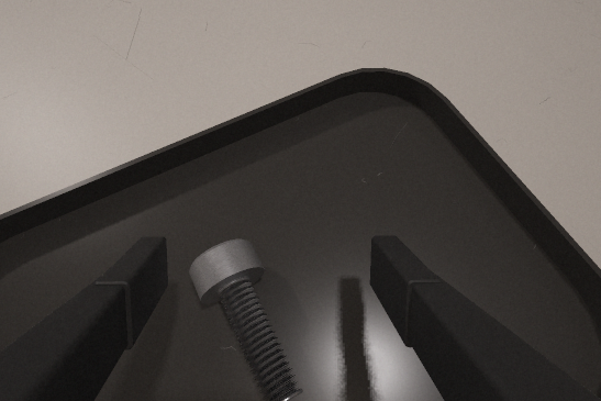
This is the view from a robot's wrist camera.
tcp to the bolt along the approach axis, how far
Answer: 0.6 inches.
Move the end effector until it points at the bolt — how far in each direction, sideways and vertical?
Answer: Left 0.4 inches, then down 1.1 inches.
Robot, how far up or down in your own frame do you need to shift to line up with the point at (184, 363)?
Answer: Down 2.2 inches.
